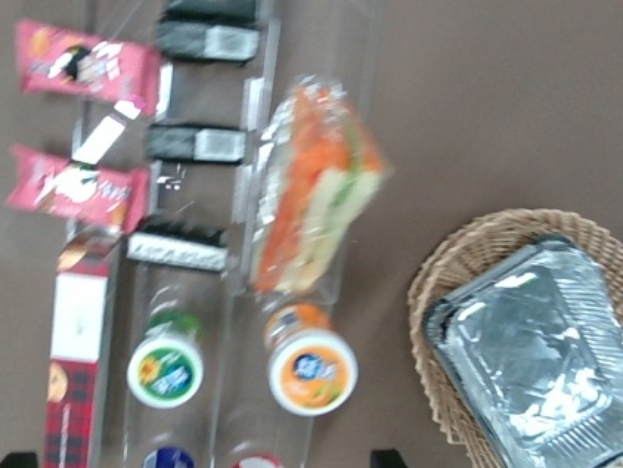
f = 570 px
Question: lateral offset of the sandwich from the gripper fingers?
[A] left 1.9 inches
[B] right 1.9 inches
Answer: [B]

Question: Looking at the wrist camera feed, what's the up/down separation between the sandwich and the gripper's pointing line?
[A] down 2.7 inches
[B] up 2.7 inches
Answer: [B]

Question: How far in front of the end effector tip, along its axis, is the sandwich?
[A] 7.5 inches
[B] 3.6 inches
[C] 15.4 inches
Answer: [A]

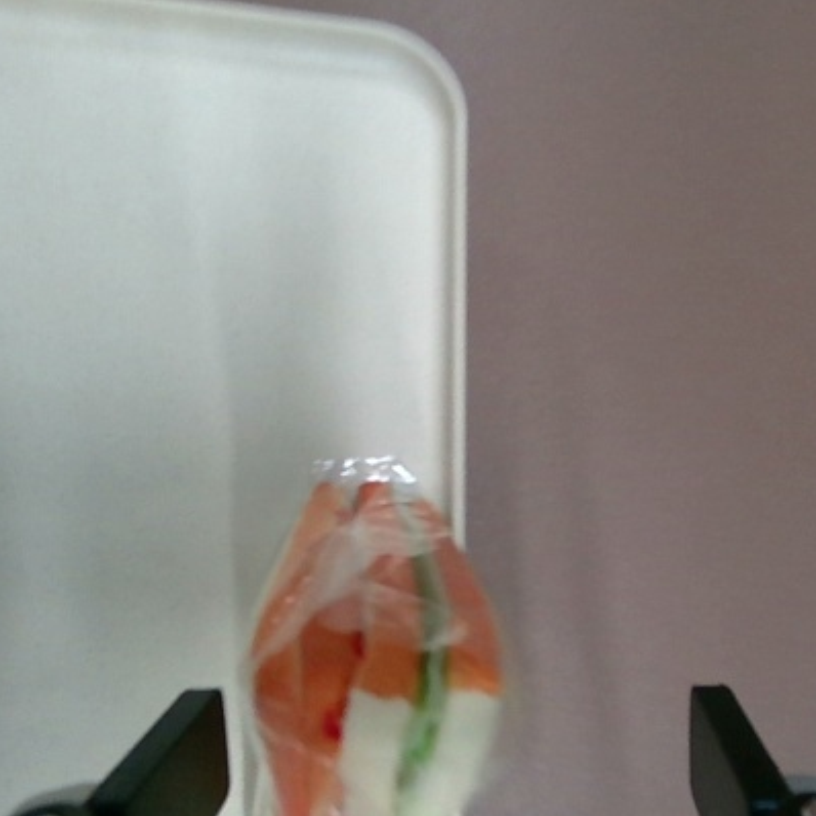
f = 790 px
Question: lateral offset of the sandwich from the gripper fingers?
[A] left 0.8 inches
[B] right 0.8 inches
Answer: [A]

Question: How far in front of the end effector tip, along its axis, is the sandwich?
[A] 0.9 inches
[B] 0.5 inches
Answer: [B]

